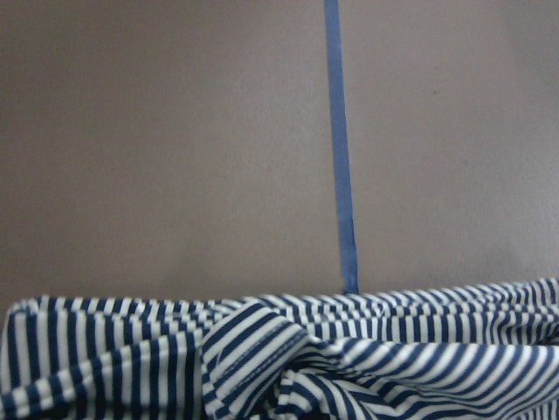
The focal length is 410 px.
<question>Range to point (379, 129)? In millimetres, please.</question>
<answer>Its depth is about 249 mm.</answer>
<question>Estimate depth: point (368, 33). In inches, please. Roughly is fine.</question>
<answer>About 11 in from the camera.</answer>
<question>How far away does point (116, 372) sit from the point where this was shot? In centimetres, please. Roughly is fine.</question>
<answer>That's 16 cm.</answer>
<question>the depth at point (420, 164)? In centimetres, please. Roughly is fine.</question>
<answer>25 cm from the camera.</answer>
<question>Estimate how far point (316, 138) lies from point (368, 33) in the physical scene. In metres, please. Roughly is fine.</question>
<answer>I get 0.09 m.</answer>
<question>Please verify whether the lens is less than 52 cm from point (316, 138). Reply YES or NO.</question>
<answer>YES.</answer>
